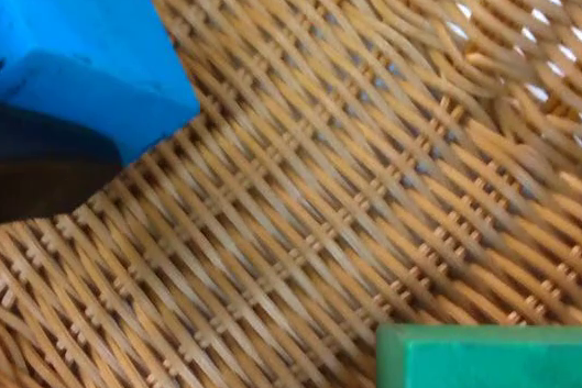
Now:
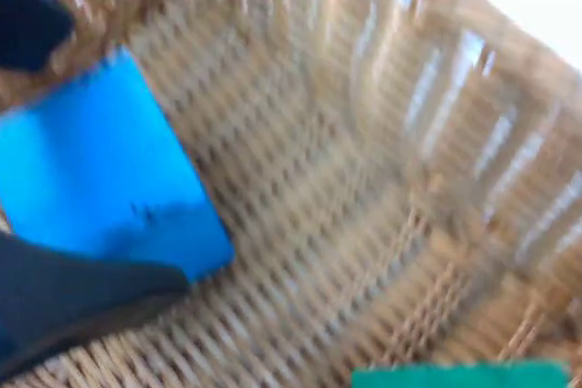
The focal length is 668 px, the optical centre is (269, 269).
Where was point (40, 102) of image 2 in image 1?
out of view
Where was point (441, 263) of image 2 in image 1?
[477, 162]
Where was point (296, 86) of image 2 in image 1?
out of view
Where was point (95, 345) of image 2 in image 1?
[48, 262]
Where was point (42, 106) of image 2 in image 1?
out of view
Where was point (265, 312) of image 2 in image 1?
[259, 223]
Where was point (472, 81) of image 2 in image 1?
out of view
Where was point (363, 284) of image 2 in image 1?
[380, 188]
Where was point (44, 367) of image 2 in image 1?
out of view
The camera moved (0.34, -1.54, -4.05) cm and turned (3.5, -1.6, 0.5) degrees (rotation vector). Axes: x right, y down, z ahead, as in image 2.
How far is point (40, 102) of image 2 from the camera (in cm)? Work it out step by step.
Same point in image 1: out of view, so can't triangulate
Depth by eye: about 18.7 cm
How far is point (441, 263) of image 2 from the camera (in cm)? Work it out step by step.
Same point in image 1: (477, 162)
Lens distortion: small
Without the rotation = (477, 162) rotated by (-3.5, 1.6, -0.5) degrees = (495, 201)
Disparity in y = 201 - 263 = -62 px
Pixels from centre = 201 - 269 = -68 px
Depth = (focal length * move down - pixels from centre * move ahead) / disparity = (668 * (-1.54) - (-68) * (-4.05)) / (-62) = (-1028.72 - 275.4) / (-62) = -1304.12 / (-62) = 21.0 cm
